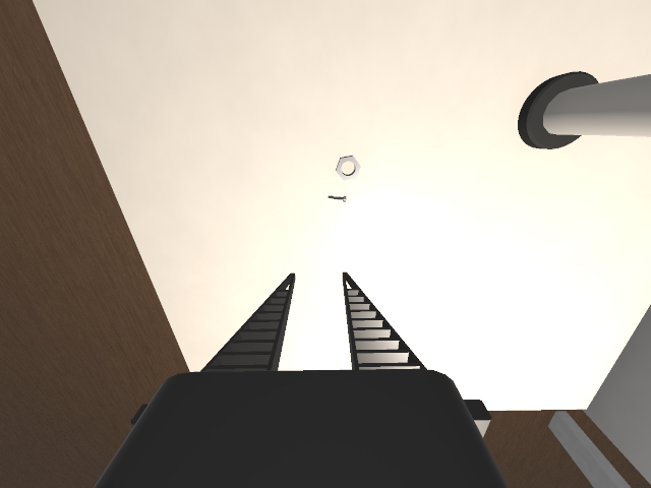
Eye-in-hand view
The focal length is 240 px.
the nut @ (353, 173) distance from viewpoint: 355mm
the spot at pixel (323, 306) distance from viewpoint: 476mm
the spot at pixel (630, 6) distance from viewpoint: 284mm
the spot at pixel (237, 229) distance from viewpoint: 412mm
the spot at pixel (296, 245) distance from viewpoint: 422mm
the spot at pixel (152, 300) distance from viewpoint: 1533mm
